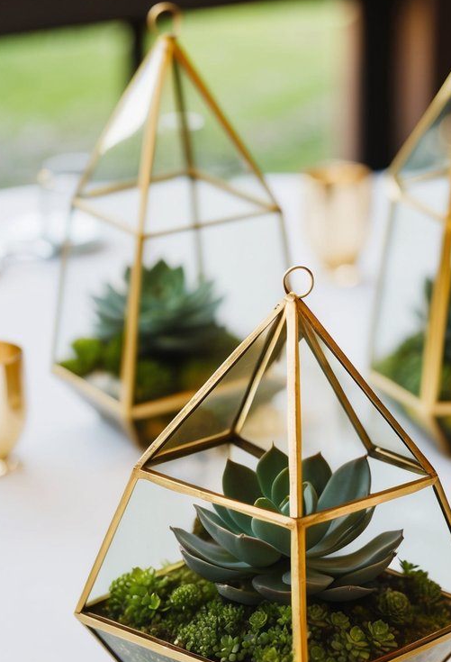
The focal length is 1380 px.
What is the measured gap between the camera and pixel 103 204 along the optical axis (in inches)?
51.7

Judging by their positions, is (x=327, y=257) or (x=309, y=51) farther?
(x=309, y=51)

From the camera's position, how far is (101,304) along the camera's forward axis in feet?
4.28

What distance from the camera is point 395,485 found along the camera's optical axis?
837mm

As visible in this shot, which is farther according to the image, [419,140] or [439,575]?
[419,140]

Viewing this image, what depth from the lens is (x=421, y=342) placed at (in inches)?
50.7

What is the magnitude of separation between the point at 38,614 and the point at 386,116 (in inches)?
123

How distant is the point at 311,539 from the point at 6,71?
288 centimetres

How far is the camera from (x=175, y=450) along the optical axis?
0.87m

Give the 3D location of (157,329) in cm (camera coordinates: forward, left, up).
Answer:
(128, 6, 0)

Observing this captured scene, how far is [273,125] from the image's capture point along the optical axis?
4.04 metres

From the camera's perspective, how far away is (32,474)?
1.26 m

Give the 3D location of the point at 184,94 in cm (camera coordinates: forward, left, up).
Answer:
(132, 4, 23)

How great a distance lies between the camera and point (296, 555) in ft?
2.55

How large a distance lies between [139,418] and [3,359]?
0.15 metres

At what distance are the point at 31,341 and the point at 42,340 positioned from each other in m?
0.01

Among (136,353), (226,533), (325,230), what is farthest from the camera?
(325,230)

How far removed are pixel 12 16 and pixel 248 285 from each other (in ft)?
7.08

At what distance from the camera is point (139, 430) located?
1292 mm

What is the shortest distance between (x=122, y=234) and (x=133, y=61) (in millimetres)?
2353

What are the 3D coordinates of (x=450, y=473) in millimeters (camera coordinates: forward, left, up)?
(1237, -203, -128)

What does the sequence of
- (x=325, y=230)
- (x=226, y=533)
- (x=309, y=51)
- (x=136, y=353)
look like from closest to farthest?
1. (x=226, y=533)
2. (x=136, y=353)
3. (x=325, y=230)
4. (x=309, y=51)
